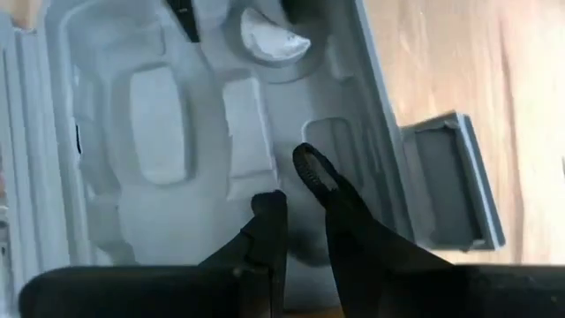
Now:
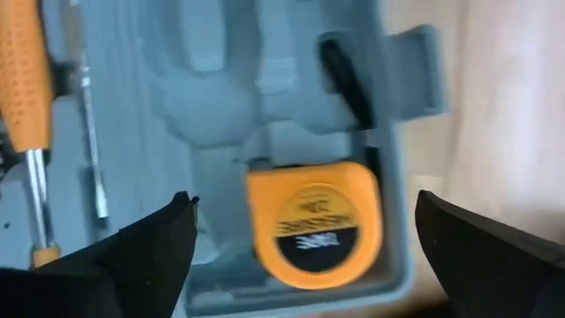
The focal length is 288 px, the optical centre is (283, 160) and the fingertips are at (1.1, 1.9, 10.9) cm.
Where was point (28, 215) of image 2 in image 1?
out of view
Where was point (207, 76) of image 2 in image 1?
[168, 186]
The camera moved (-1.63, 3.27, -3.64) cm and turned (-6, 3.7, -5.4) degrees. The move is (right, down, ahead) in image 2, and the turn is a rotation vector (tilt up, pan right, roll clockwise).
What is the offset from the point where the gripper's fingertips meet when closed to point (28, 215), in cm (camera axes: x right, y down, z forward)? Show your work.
In image 1: out of view, so can't triangulate
Estimated depth ≈ 13.3 cm
Right of the camera ≈ -12.0 cm
Down from the camera ≈ 2.6 cm
From the fingertips = (right, down, depth) − fingertips = (-12.0, 2.6, 13.3) − (1.1, 1.9, 10.9) = (-13.1, 0.7, 2.4) cm
Between the fingers? no
